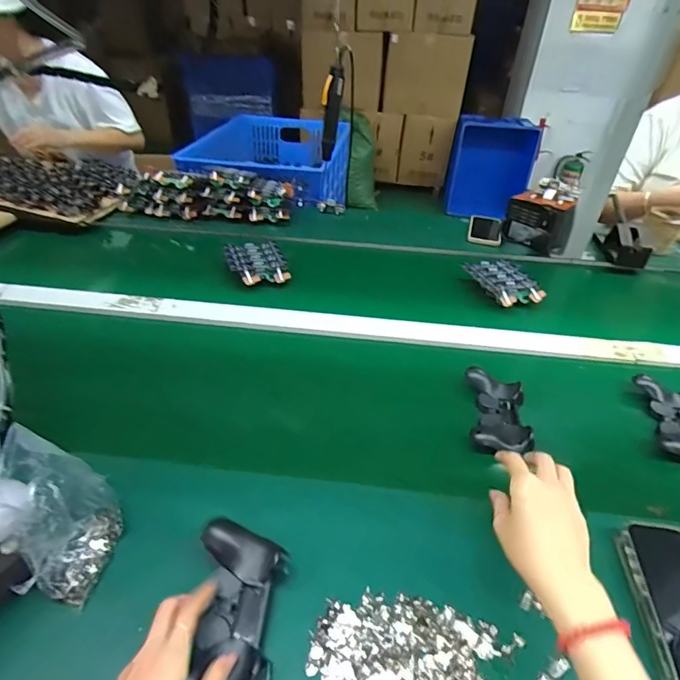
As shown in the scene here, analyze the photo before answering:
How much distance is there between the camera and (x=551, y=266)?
42.69 inches

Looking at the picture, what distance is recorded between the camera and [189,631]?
35.6 centimetres

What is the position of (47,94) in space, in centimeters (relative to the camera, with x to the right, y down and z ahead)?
(-87.4, -73.6, 130.7)

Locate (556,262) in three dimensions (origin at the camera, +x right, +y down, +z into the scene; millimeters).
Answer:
(522, -189, 1073)

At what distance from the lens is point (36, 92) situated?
4.270ft

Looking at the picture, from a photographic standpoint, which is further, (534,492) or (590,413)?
(590,413)

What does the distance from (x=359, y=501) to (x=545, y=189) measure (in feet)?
2.867

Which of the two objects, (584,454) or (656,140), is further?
(656,140)

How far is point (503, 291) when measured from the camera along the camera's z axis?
888 mm

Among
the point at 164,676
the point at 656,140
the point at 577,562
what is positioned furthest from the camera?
the point at 656,140

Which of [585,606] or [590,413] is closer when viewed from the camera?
[585,606]

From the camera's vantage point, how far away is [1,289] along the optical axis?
2.683 feet

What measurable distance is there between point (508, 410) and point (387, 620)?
0.349 m

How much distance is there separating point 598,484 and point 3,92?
1860mm

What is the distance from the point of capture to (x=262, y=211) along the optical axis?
3.736 feet

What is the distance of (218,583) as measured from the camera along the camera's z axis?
16.39 inches

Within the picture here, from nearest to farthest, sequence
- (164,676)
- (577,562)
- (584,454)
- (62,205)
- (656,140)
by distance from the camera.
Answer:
(164,676) → (577,562) → (584,454) → (62,205) → (656,140)

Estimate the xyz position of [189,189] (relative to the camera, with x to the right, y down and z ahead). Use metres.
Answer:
(-0.377, -0.378, 1.104)

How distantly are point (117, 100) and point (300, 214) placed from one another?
0.697m

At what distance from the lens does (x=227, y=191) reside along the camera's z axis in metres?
1.135

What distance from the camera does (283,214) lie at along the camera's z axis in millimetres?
1154

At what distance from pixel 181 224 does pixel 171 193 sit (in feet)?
0.274

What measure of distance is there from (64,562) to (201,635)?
6.21 inches
